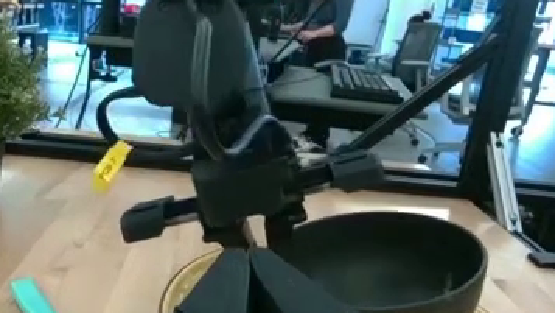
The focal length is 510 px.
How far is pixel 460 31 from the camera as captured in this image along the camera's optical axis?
4226mm

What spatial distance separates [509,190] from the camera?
74.1 centimetres

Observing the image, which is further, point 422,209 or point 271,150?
point 422,209

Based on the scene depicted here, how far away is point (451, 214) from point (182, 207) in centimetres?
48.0

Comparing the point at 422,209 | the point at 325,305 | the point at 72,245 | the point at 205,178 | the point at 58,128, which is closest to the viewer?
the point at 325,305

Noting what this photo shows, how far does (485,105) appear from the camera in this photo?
2.538 feet

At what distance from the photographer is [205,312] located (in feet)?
0.24

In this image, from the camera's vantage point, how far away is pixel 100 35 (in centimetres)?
119.1

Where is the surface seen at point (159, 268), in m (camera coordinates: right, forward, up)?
(-0.113, 0.466, -0.107)

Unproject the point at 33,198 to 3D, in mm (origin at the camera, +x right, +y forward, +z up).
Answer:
(-295, 572, -50)

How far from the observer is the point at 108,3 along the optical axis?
46.93 inches

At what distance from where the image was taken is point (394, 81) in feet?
4.42

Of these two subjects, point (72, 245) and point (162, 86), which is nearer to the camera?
point (162, 86)

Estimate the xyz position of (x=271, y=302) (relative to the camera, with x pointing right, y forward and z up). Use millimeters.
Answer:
(-1, 81, -24)

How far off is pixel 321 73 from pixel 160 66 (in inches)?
47.54

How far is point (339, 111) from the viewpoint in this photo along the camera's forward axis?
3.647ft

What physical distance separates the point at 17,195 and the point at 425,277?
46.4cm

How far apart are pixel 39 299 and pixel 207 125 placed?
0.717 feet

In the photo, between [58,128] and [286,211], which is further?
[58,128]

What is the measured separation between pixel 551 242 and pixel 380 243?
51.7 centimetres

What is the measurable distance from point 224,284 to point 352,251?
0.36 meters

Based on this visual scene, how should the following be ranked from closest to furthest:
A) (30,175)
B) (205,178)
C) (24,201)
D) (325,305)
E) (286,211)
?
(325,305) < (205,178) < (286,211) < (24,201) < (30,175)

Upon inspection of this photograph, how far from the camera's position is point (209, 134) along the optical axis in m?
0.28
